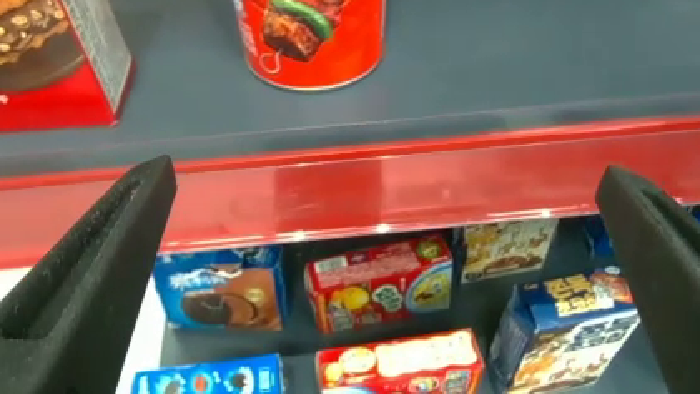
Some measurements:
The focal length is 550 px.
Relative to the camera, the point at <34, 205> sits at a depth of 21.3 cm.
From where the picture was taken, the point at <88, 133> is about 22.2 cm away.
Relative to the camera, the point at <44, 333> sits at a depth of 8.0 cm.
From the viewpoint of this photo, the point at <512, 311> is 45.5 cm away.
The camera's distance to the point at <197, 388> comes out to 45.9 cm.
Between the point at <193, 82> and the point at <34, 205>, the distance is 8.4 cm.
